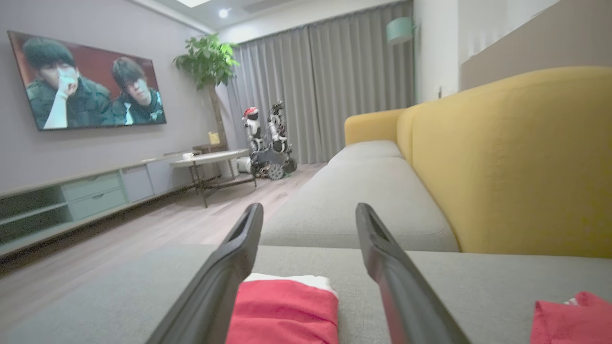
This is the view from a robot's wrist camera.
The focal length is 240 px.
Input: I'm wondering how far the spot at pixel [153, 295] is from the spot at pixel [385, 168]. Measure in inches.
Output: 42.9 in
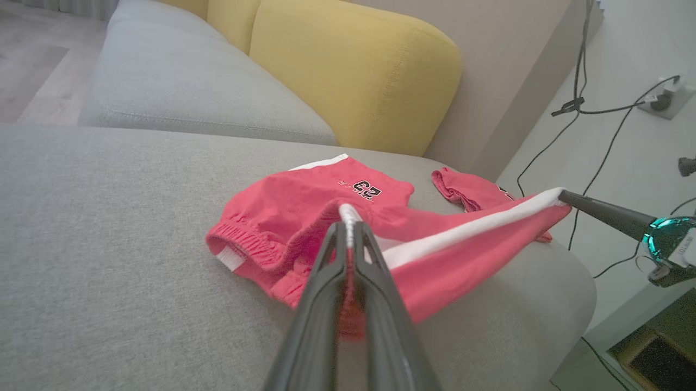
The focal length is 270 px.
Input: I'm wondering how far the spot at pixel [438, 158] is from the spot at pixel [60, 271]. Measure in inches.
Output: 36.5 in
